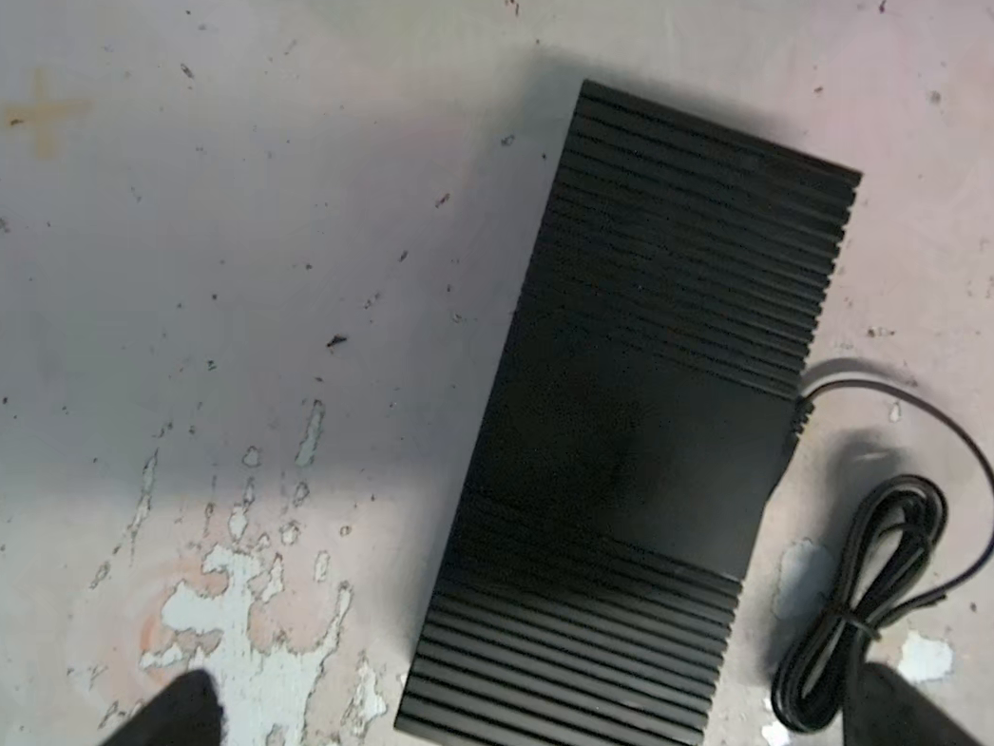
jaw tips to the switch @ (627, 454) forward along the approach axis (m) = 0.053
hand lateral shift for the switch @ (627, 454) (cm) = 2.3 to the right
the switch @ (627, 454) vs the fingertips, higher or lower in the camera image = higher
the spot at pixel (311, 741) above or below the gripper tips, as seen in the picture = below
